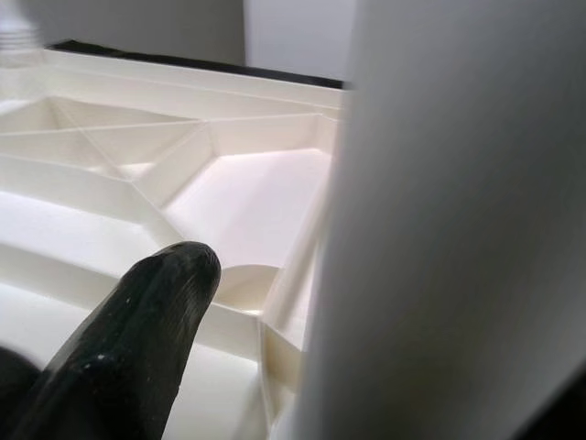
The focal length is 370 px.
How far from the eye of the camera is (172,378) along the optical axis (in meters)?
0.071

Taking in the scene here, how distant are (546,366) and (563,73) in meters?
0.046

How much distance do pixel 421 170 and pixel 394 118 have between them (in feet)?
0.042

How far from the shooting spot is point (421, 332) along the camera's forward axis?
0.062 metres

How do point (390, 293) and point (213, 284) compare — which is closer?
point (390, 293)

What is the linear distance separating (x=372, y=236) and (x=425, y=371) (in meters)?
0.025

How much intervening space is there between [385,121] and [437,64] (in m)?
0.013

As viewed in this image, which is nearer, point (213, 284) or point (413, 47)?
point (413, 47)

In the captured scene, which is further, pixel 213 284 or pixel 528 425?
pixel 213 284

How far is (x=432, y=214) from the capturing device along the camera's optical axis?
6.0 cm

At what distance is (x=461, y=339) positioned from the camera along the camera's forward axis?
60 millimetres

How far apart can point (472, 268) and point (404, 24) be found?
49mm

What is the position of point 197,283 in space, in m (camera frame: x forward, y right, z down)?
(0.085, -0.022, 0.016)

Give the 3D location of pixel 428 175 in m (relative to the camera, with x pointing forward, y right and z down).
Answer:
(0.061, 0.022, -0.006)

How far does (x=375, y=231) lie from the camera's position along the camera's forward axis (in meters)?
0.070

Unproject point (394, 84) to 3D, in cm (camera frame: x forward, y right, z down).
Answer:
(7.1, 1.9, -2.5)

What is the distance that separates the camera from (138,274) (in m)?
0.076

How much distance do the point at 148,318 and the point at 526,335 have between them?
0.064 meters

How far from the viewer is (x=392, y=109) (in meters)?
0.070

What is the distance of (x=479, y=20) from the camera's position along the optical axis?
0.059m

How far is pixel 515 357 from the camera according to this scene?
61 millimetres
